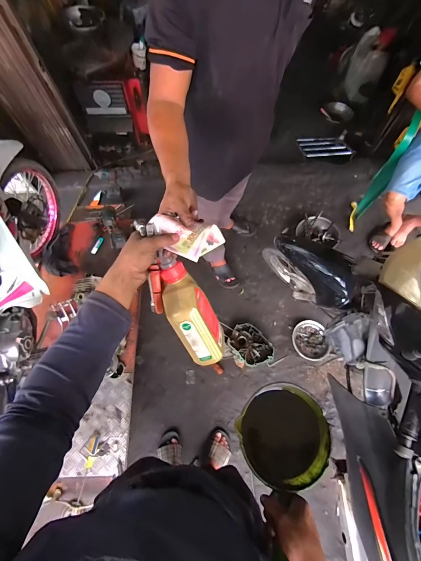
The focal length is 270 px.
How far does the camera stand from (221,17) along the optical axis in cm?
56.2

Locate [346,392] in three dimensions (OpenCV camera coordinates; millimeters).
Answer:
(489, 403, 975)

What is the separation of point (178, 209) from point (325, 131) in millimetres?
2456

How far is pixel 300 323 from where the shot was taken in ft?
5.04

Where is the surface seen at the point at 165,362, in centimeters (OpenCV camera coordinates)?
(-24.0, 43.9, 144.3)

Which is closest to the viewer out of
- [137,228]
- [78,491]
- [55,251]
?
[137,228]

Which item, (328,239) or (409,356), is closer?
(409,356)

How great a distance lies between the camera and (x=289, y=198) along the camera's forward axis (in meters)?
1.94

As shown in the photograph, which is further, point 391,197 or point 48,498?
point 391,197

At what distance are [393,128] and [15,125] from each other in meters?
2.59

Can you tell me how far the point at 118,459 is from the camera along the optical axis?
44.80 inches

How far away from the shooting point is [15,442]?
308 millimetres

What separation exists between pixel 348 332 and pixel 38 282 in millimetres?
1259

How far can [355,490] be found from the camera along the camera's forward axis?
0.84 meters

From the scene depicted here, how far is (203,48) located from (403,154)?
1.30m

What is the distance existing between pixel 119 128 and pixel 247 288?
5.417 ft

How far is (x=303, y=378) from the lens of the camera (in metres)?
1.46

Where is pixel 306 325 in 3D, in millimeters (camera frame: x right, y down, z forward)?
(544, 258, 1538)

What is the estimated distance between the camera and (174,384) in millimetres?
1424

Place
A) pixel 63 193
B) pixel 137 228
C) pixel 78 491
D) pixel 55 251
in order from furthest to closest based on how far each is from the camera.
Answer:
pixel 63 193, pixel 55 251, pixel 78 491, pixel 137 228

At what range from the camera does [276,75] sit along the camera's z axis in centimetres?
72.6

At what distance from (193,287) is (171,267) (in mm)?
54
